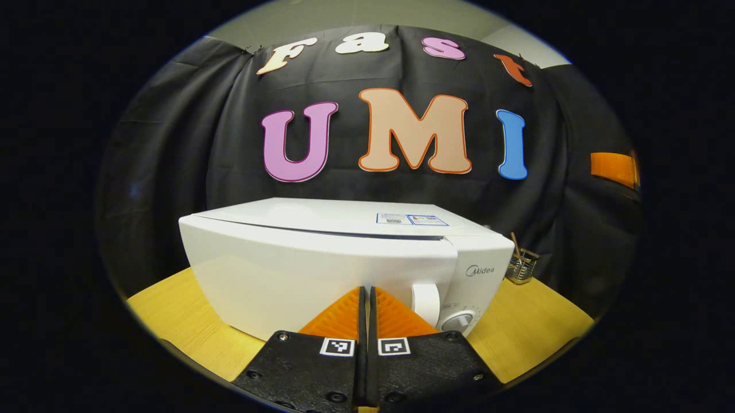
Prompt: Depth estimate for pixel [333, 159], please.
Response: Pixel [333, 159] is at a depth of 0.515 meters.

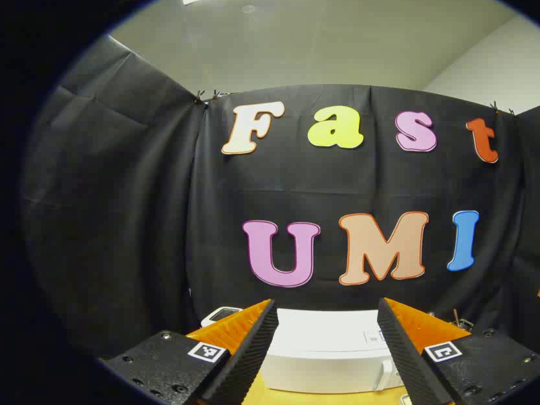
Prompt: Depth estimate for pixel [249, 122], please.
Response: Pixel [249, 122] is at a depth of 0.919 meters.

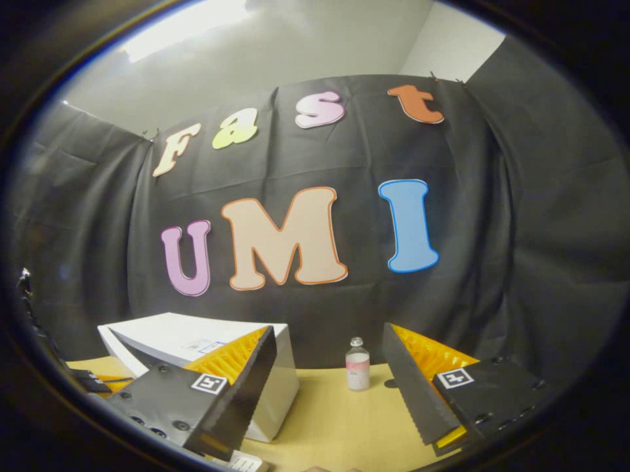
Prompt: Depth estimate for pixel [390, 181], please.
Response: Pixel [390, 181] is at a depth of 0.587 meters.

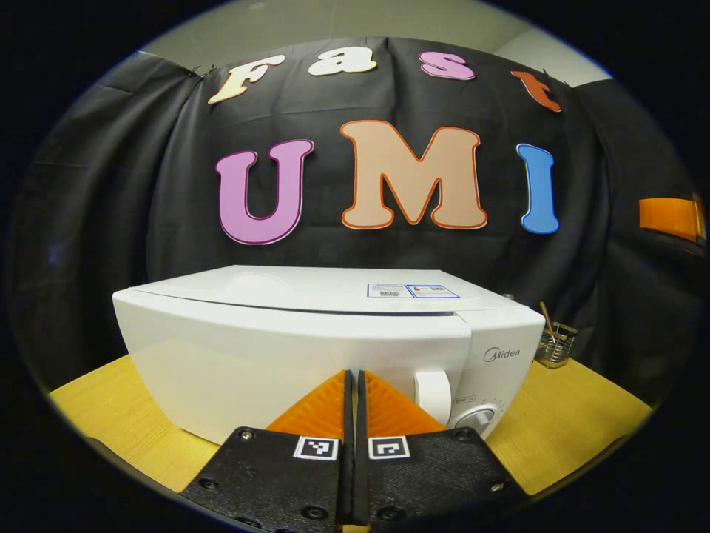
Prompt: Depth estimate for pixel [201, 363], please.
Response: Pixel [201, 363] is at a depth of 0.139 meters.

